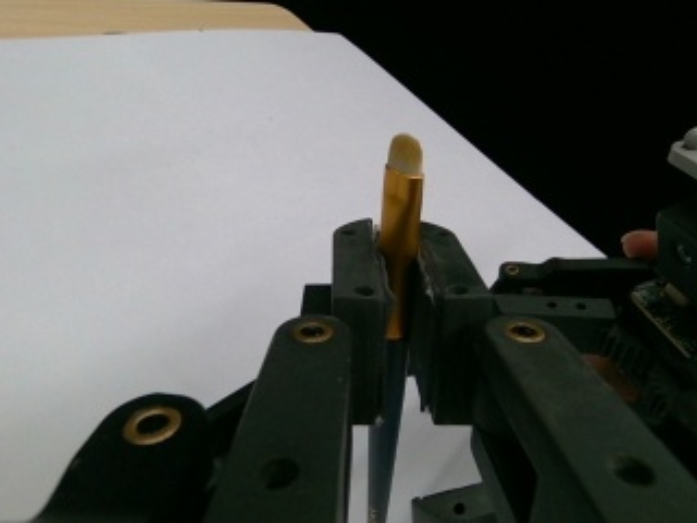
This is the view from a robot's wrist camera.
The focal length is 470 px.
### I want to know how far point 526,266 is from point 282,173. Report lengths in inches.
8.2 in

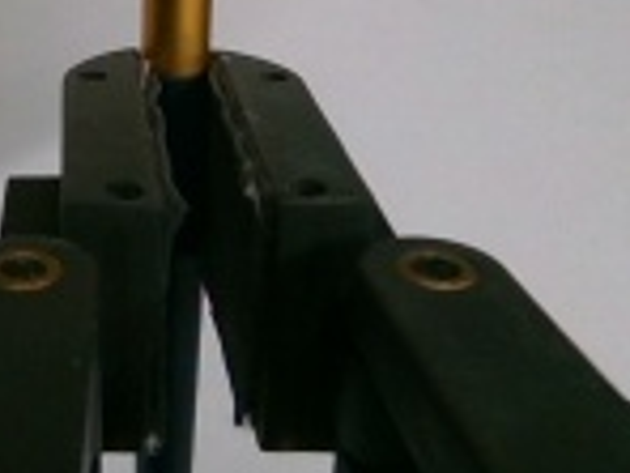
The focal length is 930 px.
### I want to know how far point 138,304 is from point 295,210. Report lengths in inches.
0.6 in

